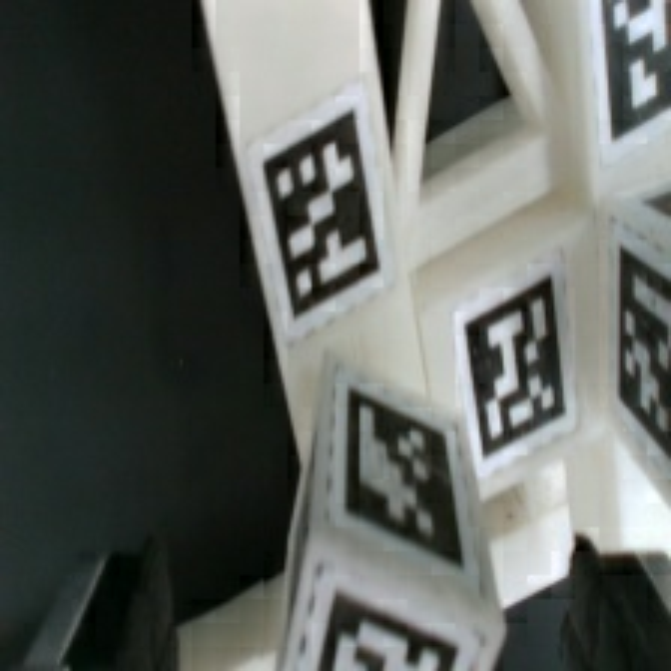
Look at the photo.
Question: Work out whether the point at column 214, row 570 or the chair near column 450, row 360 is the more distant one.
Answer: point at column 214, row 570

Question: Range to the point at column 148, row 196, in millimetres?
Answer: 185

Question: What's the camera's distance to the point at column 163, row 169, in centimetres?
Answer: 18.3

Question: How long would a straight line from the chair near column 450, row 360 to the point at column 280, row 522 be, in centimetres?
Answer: 13.3

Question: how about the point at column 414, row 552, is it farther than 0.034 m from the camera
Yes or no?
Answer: Yes

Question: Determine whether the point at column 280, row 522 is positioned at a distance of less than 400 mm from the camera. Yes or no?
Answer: Yes

